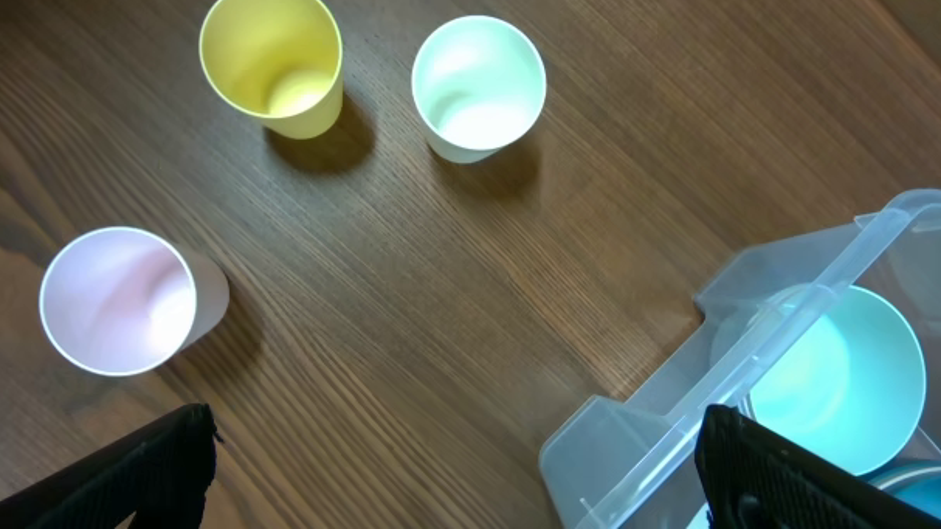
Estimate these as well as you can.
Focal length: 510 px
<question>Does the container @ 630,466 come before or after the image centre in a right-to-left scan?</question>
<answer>before</answer>
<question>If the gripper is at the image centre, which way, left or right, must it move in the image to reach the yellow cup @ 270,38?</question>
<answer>left</answer>
